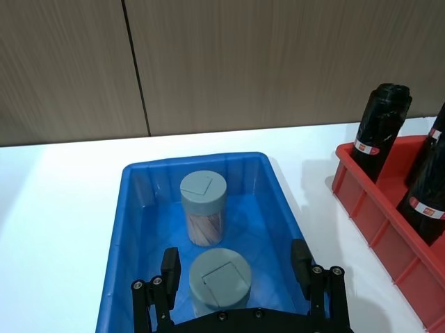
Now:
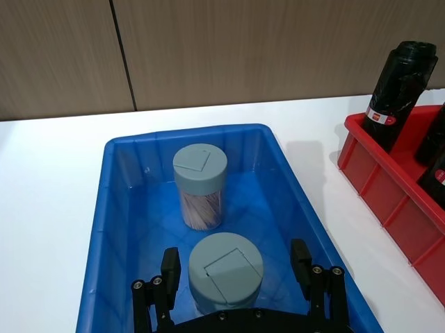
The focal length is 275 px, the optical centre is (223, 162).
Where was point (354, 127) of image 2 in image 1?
[343, 156]
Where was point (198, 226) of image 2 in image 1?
[201, 242]
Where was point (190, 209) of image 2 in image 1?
[194, 227]
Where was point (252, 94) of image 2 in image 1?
[256, 121]
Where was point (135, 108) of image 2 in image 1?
[150, 134]
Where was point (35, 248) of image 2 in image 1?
[61, 258]
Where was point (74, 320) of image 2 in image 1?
[92, 321]
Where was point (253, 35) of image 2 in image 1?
[256, 70]
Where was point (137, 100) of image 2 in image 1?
[151, 127]
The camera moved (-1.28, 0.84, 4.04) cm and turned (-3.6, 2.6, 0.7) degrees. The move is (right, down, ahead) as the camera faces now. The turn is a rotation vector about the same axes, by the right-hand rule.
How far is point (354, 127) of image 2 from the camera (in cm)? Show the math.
Match in image 1: (343, 156)
Lens distortion: small
Without the rotation = (343, 156) rotated by (3.6, -2.6, -0.7) degrees = (329, 138)
Disparity in x = 329 − 354 = -25 px
Pixels from centre = 329 − 223 = 106 px
Depth = (focal length × move right − pixels from centre × move ahead) / disparity = (275 × (-1.28) − 106 × 4.04) / (-25) = (-352 − 428.24) / (-25) = -780.24 / (-25) = 31.2 cm
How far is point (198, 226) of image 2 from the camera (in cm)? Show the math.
Match in image 1: (201, 242)
Lens distortion: small
Without the rotation = (201, 242) rotated by (3.6, -2.6, -0.7) degrees = (190, 224)
Disparity in x = 190 − 198 = -8 px, too small to triangulate
Depth by eye ≈ 27.2 cm
